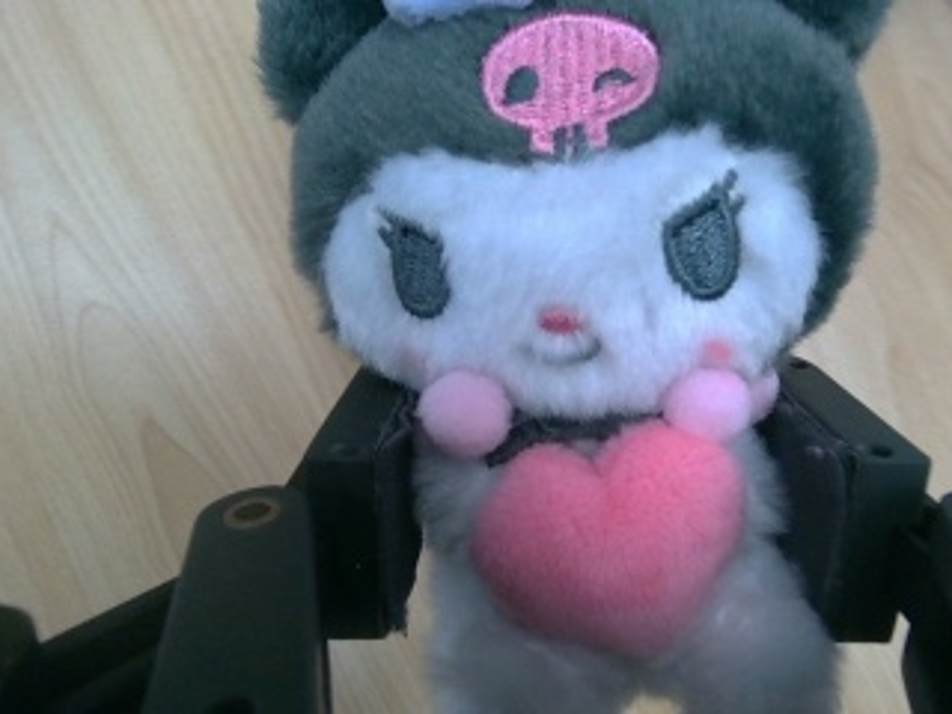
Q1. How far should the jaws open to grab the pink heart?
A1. 26 millimeters.

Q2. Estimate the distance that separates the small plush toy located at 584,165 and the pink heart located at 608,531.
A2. 39 millimeters.

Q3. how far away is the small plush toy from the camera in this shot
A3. 70 millimeters.

